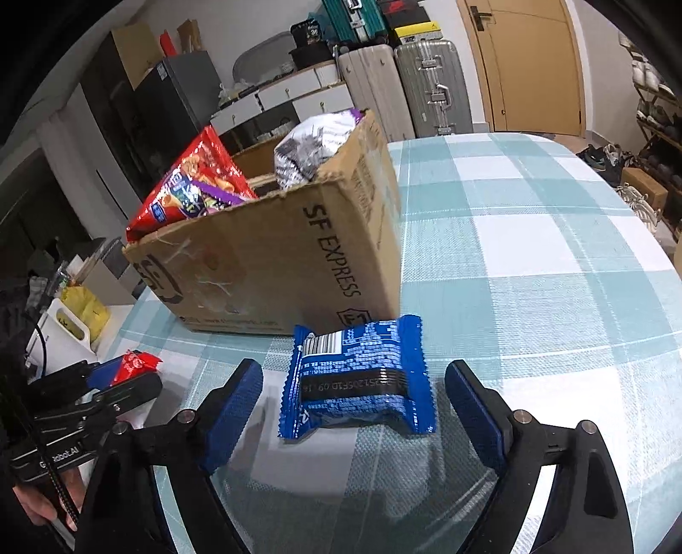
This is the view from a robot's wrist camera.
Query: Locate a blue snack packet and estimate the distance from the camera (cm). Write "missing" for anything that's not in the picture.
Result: (358, 379), 11 cm
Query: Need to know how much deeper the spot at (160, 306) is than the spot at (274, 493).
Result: About 18 cm
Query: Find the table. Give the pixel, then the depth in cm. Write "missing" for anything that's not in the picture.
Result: (533, 256), 16 cm
